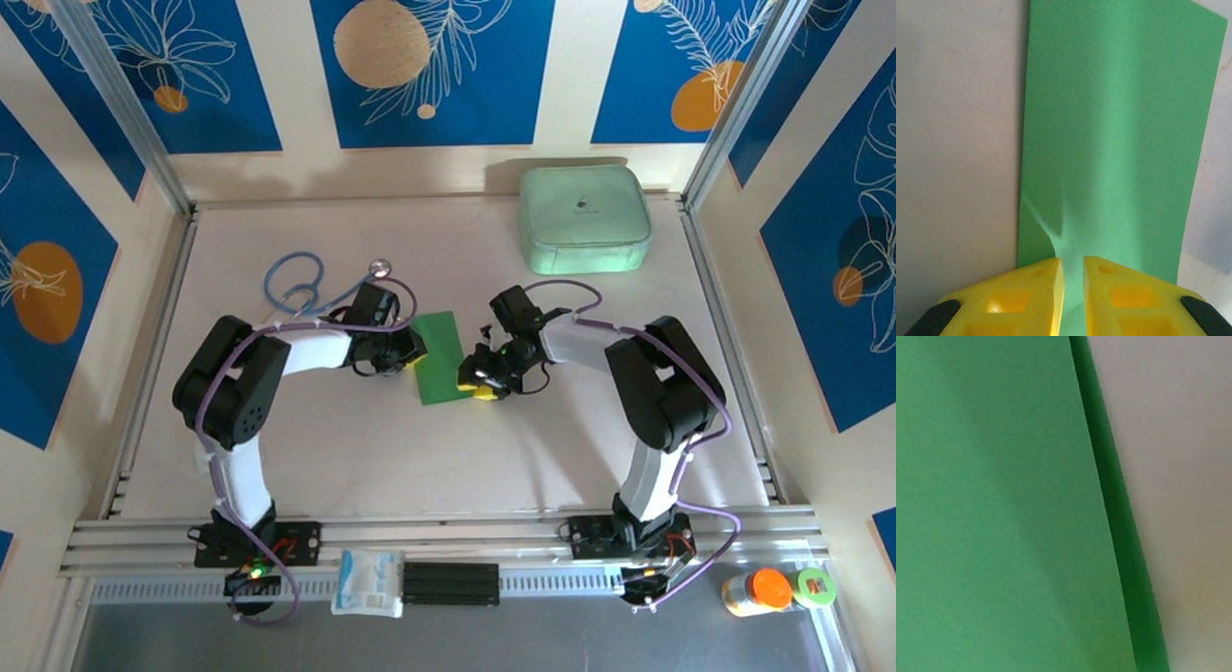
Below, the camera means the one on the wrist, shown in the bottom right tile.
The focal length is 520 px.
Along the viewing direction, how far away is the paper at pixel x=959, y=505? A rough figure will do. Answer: About 105 millimeters
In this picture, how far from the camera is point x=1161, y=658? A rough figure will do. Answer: About 86 millimeters
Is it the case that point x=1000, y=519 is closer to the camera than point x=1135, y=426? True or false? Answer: False
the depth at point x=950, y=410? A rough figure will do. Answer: About 95 millimeters
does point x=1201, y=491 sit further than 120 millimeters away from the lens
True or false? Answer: False
